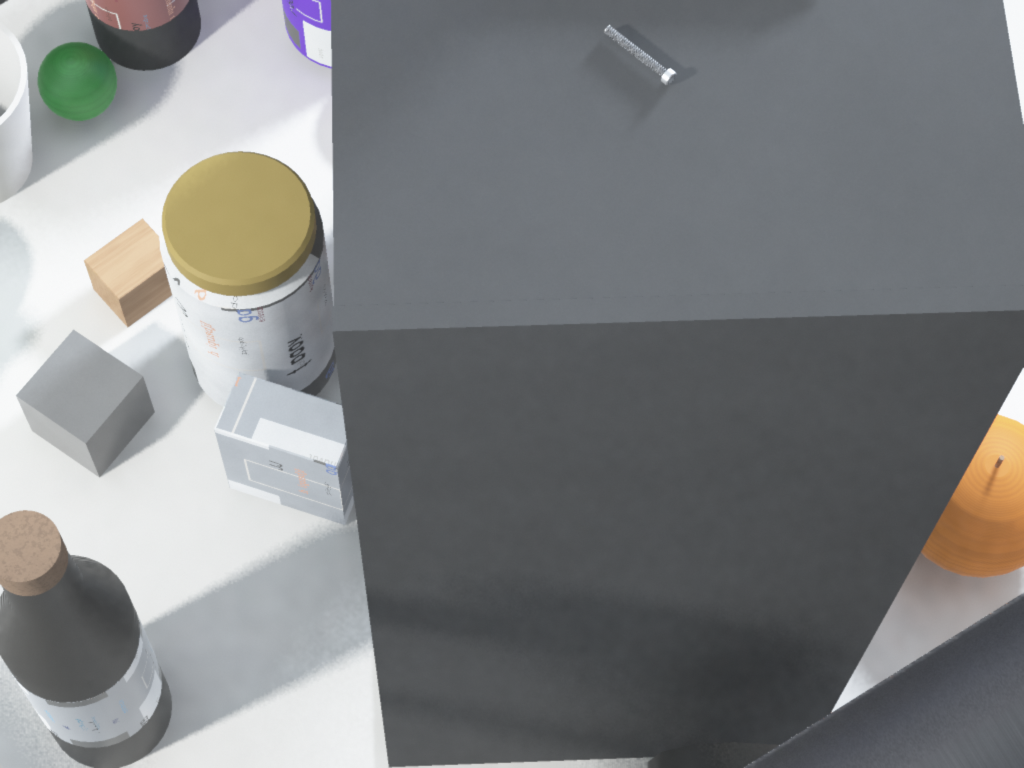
Query: does the surface at x=155, y=401 exceed 2300 mm in distance from the camera
(Y/N)
Result: N.
Query: Give me the depth of the block at x=86, y=403. [mm] Tell me briefly.
Result: 1077 mm or so.
Query: Please report the distance between the lens and the jar at x=249, y=274. [mm] Tell me briefly.
Result: 989 mm, roughly.
